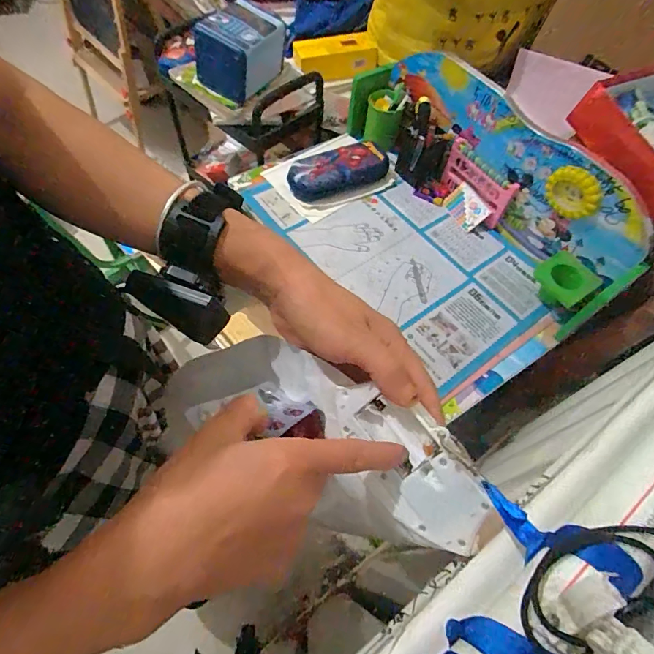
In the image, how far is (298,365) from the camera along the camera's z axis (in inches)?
12.01

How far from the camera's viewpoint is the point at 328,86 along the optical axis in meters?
1.12

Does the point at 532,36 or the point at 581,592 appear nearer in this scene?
the point at 581,592

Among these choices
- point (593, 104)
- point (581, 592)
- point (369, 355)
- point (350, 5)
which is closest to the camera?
point (581, 592)

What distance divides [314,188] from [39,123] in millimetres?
661

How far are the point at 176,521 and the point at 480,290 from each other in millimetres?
745

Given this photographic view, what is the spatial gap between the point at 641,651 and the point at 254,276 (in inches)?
9.60

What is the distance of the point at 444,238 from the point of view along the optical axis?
874 millimetres

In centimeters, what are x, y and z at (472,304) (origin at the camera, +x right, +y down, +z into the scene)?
(27.6, -4.2, 79.5)

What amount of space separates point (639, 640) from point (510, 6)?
1.17 m

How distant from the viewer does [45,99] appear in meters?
0.26

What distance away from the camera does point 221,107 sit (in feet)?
3.04

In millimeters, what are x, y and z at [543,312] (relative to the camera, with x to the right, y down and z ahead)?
(407, -28, 792)

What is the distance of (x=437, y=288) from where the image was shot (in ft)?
2.65

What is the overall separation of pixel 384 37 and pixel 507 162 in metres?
0.57

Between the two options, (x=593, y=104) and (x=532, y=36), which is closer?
(x=593, y=104)

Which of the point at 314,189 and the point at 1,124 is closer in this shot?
the point at 1,124

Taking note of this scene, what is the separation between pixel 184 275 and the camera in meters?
0.29

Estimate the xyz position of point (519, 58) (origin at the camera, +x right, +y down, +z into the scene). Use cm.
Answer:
(46.3, -64.8, 101.4)

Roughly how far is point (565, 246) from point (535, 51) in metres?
0.54

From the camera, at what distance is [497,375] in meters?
0.74

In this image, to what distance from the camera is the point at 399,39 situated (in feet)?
3.52

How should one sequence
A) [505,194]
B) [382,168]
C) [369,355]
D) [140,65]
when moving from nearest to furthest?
1. [369,355]
2. [505,194]
3. [382,168]
4. [140,65]
